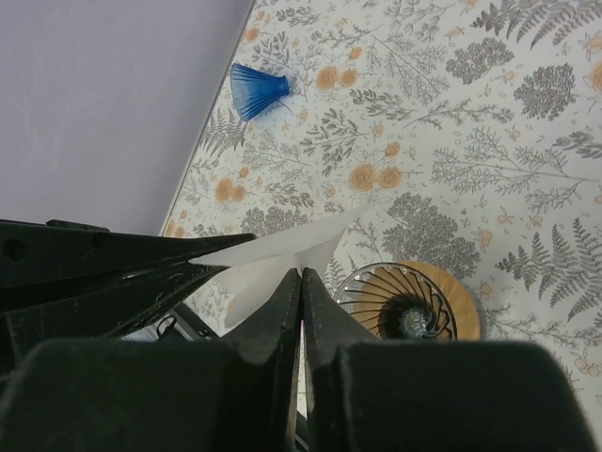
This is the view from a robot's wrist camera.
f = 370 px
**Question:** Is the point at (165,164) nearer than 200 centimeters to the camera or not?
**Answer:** Yes

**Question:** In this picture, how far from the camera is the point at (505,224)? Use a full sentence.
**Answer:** From where the picture was taken, the point at (505,224) is about 40.2 centimeters away.

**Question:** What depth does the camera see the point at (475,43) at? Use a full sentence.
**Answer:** From the lens, the point at (475,43) is about 45.0 centimeters away.

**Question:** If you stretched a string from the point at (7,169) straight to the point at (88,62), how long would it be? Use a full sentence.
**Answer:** Between the point at (7,169) and the point at (88,62), the distance is 22.2 centimeters.

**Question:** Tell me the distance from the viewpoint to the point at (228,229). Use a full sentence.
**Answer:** From where the picture was taken, the point at (228,229) is about 65.4 centimeters away.

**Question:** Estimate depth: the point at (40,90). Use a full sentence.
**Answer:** The estimated depth of the point at (40,90) from the camera is 59.0 centimeters.

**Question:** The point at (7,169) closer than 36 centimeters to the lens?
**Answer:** No

